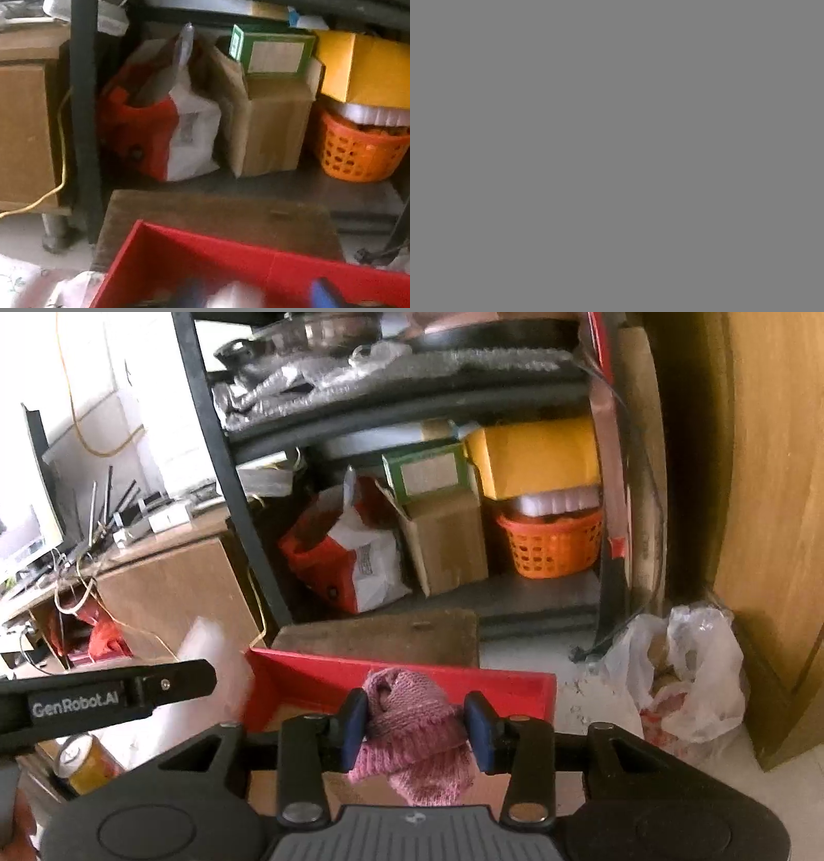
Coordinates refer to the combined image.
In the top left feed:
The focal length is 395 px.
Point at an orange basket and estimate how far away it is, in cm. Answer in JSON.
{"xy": [361, 151], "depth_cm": 72.3}
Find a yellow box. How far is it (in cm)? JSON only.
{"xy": [382, 67], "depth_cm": 58.4}
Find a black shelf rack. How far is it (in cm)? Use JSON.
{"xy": [82, 51], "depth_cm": 44.3}
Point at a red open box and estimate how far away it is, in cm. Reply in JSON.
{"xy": [209, 261], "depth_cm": 31.8}
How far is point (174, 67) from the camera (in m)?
0.62
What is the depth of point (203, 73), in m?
0.67
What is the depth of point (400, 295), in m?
0.31
